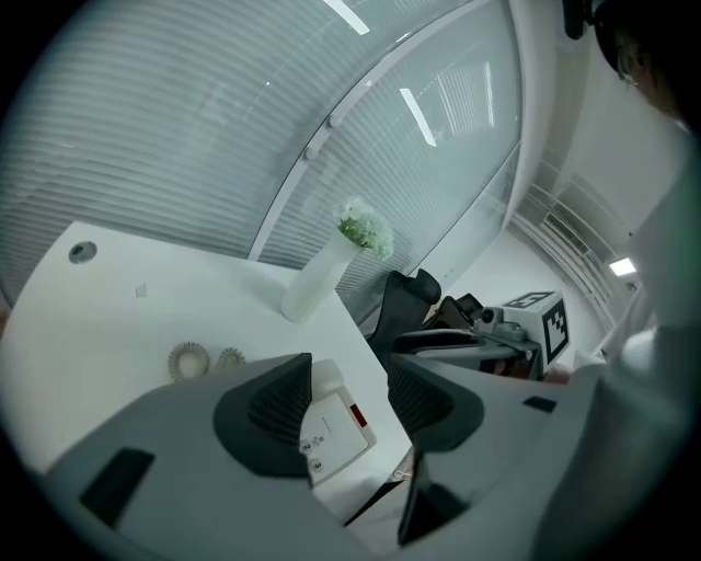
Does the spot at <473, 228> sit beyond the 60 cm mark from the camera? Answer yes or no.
Yes

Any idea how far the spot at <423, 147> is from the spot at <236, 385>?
74 cm

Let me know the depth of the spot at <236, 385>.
5 cm

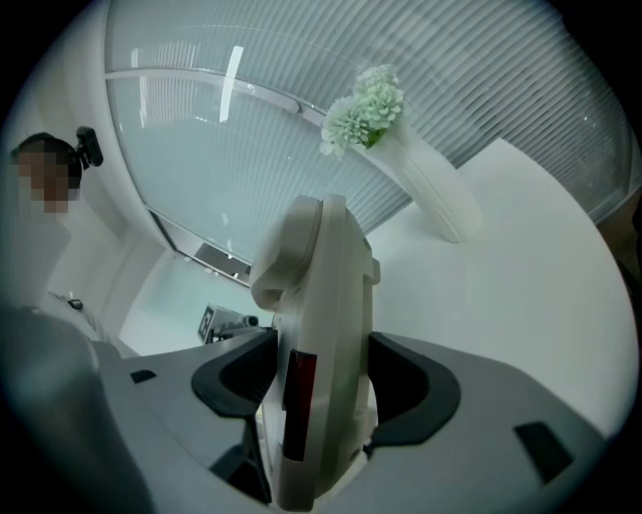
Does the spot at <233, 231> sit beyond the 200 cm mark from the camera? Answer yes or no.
No

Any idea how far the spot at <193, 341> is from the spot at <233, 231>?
148 cm

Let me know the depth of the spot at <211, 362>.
5 cm

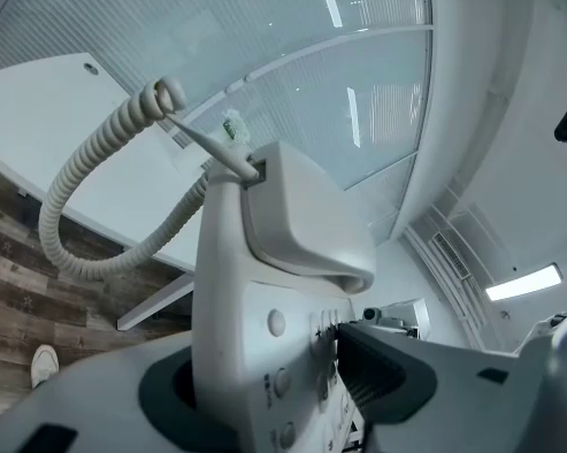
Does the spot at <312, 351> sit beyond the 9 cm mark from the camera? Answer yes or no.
No

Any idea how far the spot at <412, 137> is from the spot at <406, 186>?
77 cm

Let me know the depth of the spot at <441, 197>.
253 cm

